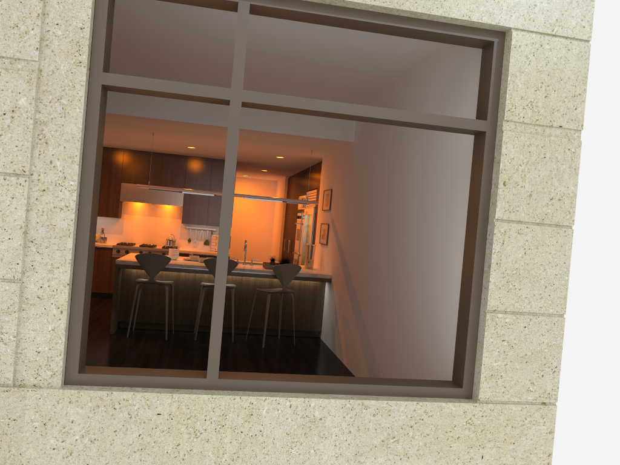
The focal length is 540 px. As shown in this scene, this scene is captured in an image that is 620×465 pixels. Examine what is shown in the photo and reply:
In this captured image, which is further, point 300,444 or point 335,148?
point 335,148

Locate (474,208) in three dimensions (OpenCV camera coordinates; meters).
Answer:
(1.00, -0.15, 3.26)

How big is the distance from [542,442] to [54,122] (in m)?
3.30

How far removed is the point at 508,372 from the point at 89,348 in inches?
176

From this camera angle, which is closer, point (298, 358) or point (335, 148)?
point (298, 358)

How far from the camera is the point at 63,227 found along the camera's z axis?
2774 mm

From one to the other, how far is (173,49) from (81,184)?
239 cm

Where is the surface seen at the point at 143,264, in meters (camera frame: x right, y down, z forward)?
(-2.00, 0.39, 6.44)

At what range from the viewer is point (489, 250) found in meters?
3.17

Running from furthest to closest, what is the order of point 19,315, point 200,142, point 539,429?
point 200,142
point 539,429
point 19,315

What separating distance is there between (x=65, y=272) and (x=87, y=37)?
1217mm

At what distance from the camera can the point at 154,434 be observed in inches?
112

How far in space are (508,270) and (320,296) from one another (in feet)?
14.3

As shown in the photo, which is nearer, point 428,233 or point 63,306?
point 63,306

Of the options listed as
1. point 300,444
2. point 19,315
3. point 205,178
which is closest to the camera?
point 19,315

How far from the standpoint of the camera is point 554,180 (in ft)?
10.5

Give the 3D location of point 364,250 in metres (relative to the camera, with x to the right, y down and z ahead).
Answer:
(0.58, 0.20, 5.67)

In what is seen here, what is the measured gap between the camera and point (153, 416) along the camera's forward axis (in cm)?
284

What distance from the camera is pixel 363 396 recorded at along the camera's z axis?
121 inches

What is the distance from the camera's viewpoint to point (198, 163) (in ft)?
31.5

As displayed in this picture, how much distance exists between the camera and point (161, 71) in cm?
556

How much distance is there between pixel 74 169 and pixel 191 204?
6900mm

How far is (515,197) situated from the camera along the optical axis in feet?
10.3
